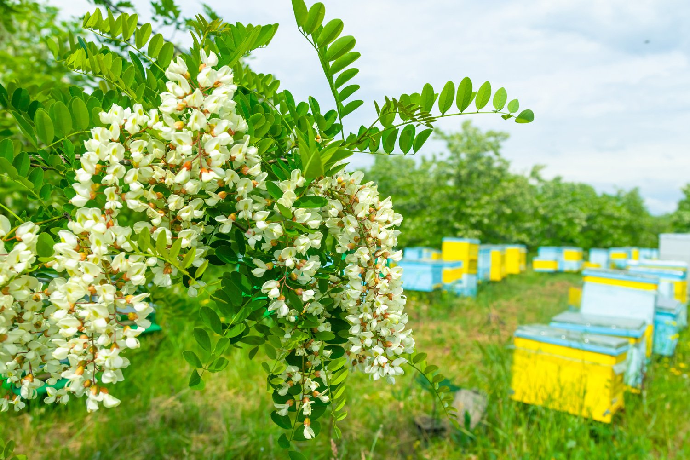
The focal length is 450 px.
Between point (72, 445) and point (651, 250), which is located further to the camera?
point (651, 250)

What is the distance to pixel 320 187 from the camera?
101 cm

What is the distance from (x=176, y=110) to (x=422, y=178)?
13.7 m

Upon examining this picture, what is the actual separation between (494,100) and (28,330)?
119 centimetres

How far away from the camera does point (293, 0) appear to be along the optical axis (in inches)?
39.2

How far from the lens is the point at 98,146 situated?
2.75ft

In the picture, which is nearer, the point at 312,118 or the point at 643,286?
the point at 312,118

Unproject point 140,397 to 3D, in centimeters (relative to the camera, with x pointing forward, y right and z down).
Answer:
(348, -159, 131)

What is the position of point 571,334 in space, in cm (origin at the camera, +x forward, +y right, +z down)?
(329, 167, 77)

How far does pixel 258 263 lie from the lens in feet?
3.15

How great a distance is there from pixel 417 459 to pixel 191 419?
1623mm

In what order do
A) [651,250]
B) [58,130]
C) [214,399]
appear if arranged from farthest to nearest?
[651,250]
[214,399]
[58,130]

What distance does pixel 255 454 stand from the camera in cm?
277

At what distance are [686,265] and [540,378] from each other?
22.2 ft

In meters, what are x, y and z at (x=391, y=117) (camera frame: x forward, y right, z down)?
(1.11, 0.12, -0.28)

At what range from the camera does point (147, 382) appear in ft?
12.3

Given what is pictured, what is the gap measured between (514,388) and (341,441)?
1371 millimetres

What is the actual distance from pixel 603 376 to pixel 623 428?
425 millimetres

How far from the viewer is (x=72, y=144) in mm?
1040

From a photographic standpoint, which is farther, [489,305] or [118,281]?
[489,305]

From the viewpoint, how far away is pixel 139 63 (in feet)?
3.84

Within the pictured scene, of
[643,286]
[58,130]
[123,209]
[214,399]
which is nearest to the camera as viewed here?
[58,130]

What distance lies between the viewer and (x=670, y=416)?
11.1 feet
